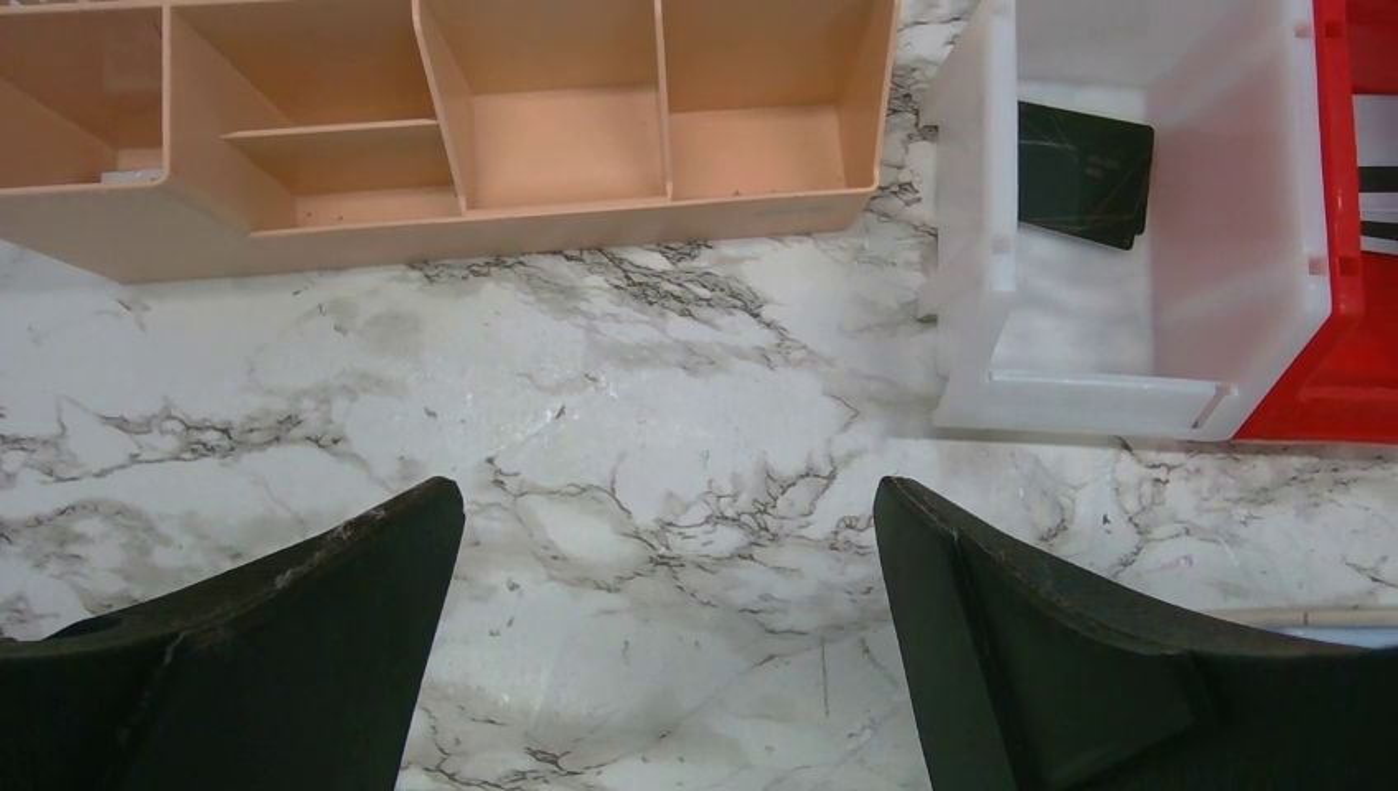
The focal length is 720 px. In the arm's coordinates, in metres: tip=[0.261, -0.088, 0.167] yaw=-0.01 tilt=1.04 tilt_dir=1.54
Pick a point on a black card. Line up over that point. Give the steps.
Black card: pixel (1085, 152)
Spot straight below the gripper: (669, 510)
Offset right in the picture ≈ 0.188 m
Offset up in the picture ≈ 0.161 m
Picture right, in the arm's axes = (cos(yaw), sin(yaw)) = (cos(-0.01), sin(-0.01)) = (1.000, -0.010)
Picture up, in the arm's axes = (-sin(yaw), cos(yaw)) = (0.010, 1.000)
Move = offset right × picture right + offset up × picture up = 0.188 × (1.000, -0.010) + 0.161 × (0.010, 1.000) = (0.190, 0.159) m
Target = tip + move = (0.261, -0.088) + (0.190, 0.159) = (0.451, 0.071) m
Distance to move = √(0.190² + 0.159²) = 0.248 m
Lined up already (within 0.02 m)? 0.248 ≥ 0.02, so no
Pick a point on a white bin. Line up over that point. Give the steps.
White bin: pixel (1103, 341)
Spot straight below the gripper: (669, 510)
Offset right in the picture ≈ 0.193 m
Offset up in the picture ≈ 0.074 m
Picture right, in the arm's axes = (cos(yaw), sin(yaw)) = (cos(-0.01), sin(-0.01)) = (1.000, -0.010)
Picture up, in the arm's axes = (-sin(yaw), cos(yaw)) = (0.010, 1.000)
Move = offset right × picture right + offset up × picture up = 0.193 × (1.000, -0.010) + 0.074 × (0.010, 1.000) = (0.194, 0.072) m
Target = tip + move = (0.261, -0.088) + (0.194, 0.072) = (0.455, -0.016) m
Distance to move = √(0.194² + 0.072²) = 0.207 m
Lined up already (within 0.02 m)? 0.207 ≥ 0.02, so no
